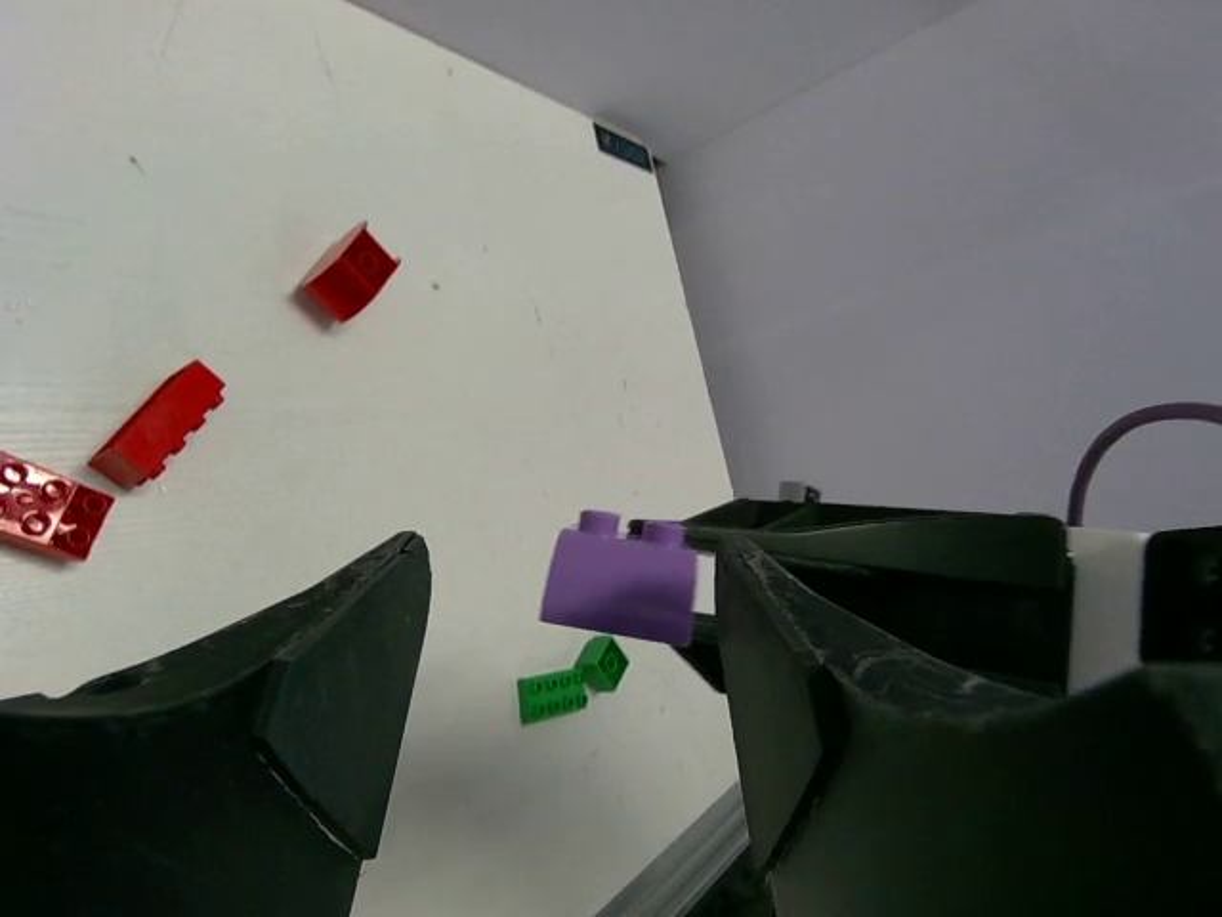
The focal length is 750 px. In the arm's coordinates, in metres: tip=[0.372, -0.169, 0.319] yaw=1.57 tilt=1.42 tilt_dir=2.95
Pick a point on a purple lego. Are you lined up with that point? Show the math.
Purple lego: at (625, 587)
Going straight down, the gripper lands at: (36, 687)
Gap right in the picture ≈ 0.023 m
Gap up in the picture ≈ -0.002 m
Picture right, in the arm's axes = (cos(yaw), sin(yaw)) = (cos(1.57), sin(1.57)) = (0.001, 1.000)
Picture up, in the arm's axes = (-sin(yaw), cos(yaw)) = (-1.000, 0.001)
Move = gap right × picture right + gap up × picture up = 0.023 × (0.001, 1.000) + (-0.002) × (-1.000, 0.001) = (0.002, 0.023) m
Goal = tip + move = (0.372, -0.169) + (0.002, 0.023) = (0.374, -0.146) m
Distance to move = √(0.002² + 0.023²) = 0.023 m
Lined up (within 0.02 m)? 0.023 ≥ 0.02, so no
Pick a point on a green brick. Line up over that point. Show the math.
Green brick: at (548, 696)
Going straight down, the gripper lands at: (36, 687)
Gap right in the picture ≈ 0.315 m
Gap up in the picture ≈ 0.032 m
Picture right, in the arm's axes = (cos(yaw), sin(yaw)) = (cos(1.57), sin(1.57)) = (0.001, 1.000)
Picture up, in the arm's axes = (-sin(yaw), cos(yaw)) = (-1.000, 0.001)
Move = gap right × picture right + gap up × picture up = 0.315 × (0.001, 1.000) + 0.032 × (-1.000, 0.001) = (-0.032, 0.315) m
Goal = tip + move = (0.372, -0.169) + (-0.032, 0.315) = (0.340, 0.146) m
Distance to move = √((-0.032)² + 0.315²) = 0.317 m
Already lined up (within 0.02 m)? 0.317 ≥ 0.02, so no
